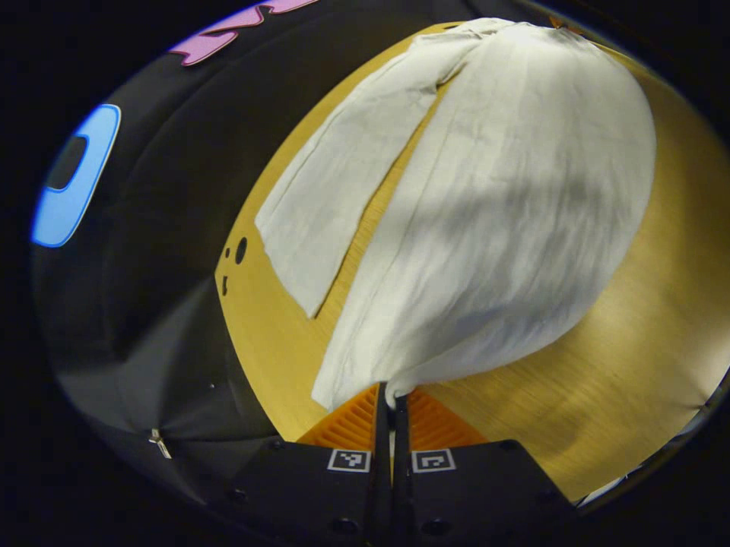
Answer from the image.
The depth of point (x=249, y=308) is 34 cm.
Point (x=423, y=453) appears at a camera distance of 6 cm.
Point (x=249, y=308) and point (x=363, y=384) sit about 25 cm from each other.
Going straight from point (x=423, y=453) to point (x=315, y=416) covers 18 cm.
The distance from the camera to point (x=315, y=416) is 20 cm.
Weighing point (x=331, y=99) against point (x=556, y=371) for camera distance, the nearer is point (x=556, y=371).
